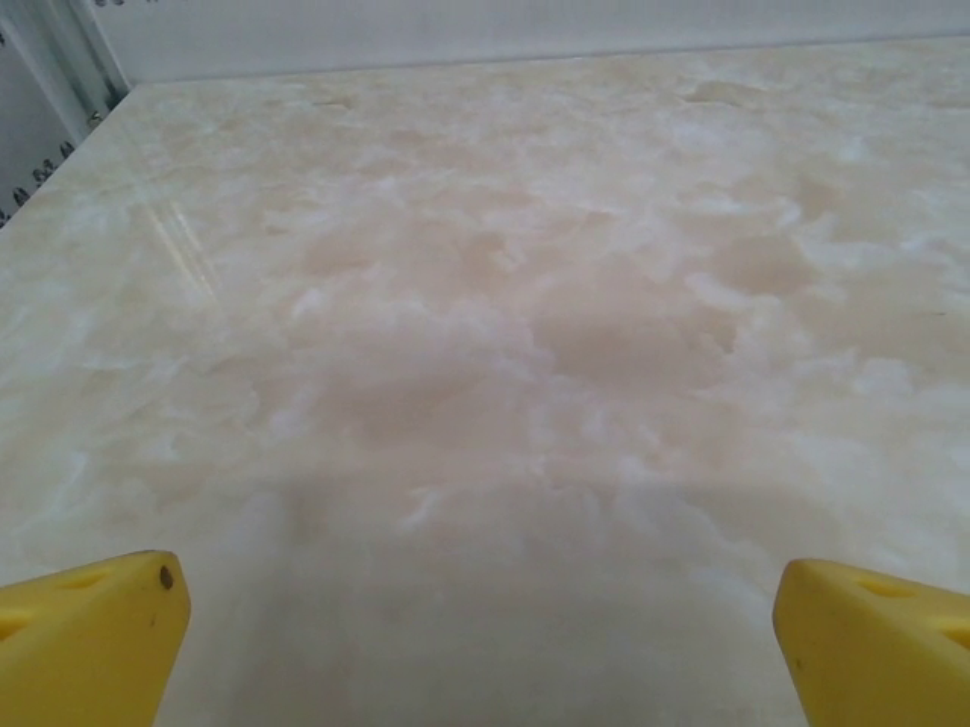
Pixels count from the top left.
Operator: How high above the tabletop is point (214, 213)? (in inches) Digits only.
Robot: 0.0
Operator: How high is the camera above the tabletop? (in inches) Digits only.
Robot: 6.2
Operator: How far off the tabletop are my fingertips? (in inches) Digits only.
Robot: 2.5
